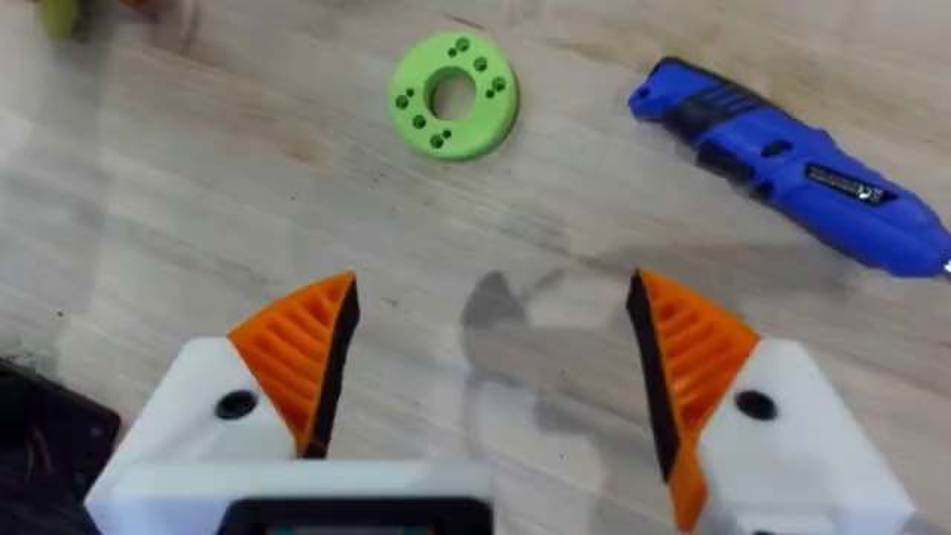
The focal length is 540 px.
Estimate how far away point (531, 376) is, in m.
0.38
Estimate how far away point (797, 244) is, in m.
0.35
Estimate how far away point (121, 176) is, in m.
0.44
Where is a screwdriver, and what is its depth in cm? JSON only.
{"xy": [780, 156], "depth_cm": 31.0}
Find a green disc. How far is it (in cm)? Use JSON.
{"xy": [450, 54], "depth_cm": 37.8}
